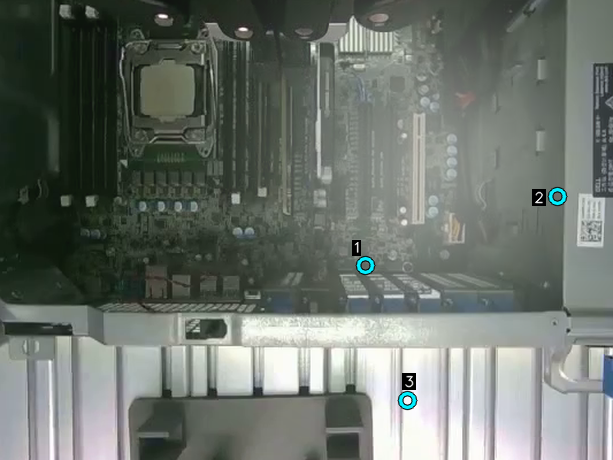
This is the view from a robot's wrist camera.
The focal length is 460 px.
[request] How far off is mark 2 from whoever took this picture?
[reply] Approximately 0.226 metres
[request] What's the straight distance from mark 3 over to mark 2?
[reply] Approximately 0.231 metres
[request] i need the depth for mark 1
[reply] Approximately 0.367 metres
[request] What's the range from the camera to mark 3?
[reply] Approximately 0.385 metres
